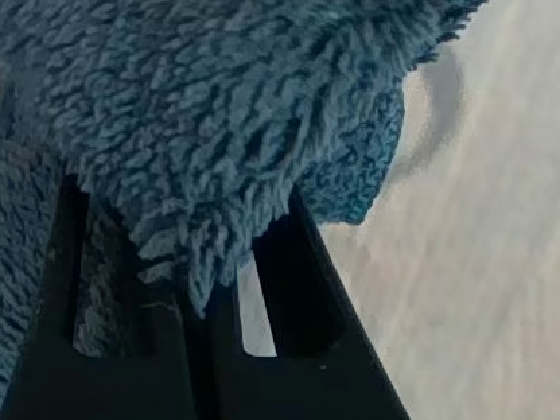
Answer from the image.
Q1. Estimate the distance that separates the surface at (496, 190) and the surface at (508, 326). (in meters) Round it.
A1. 0.06 m

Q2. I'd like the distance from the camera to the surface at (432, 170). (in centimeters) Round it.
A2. 27 cm

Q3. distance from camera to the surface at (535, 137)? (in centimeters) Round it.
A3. 27 cm

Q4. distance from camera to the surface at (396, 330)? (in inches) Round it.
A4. 12 in

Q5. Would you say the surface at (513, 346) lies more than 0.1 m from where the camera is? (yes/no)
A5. yes

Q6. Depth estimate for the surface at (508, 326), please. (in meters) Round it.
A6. 0.31 m

